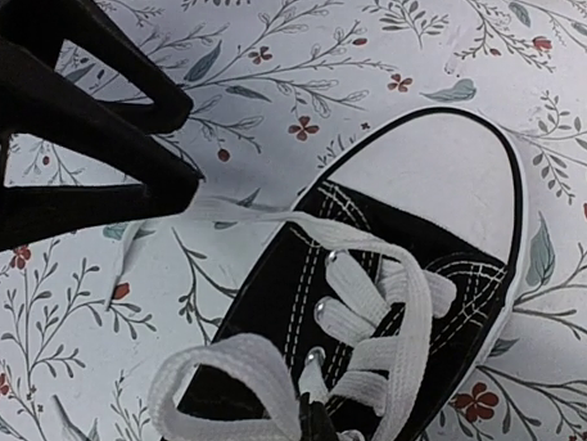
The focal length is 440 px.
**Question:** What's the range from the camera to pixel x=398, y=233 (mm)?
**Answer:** 135

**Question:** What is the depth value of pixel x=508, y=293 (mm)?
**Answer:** 130

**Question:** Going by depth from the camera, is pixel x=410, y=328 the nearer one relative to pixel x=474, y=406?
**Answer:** yes

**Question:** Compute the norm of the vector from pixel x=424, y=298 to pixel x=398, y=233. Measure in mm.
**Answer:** 27

